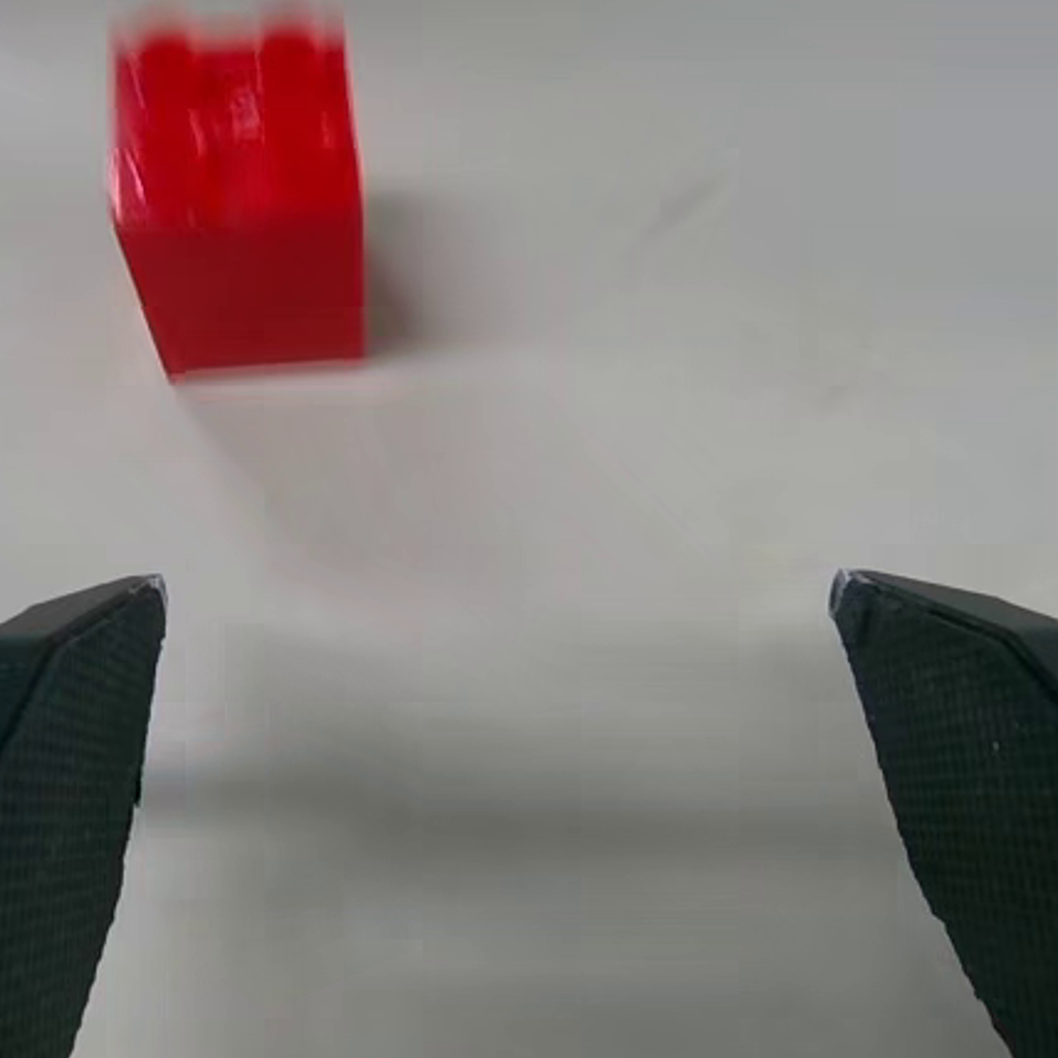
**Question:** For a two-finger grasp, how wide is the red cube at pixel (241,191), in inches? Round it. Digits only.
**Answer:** 1

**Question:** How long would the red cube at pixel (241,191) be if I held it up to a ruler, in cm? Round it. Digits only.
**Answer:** 4

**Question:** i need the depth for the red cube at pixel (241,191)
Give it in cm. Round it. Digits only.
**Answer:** 11

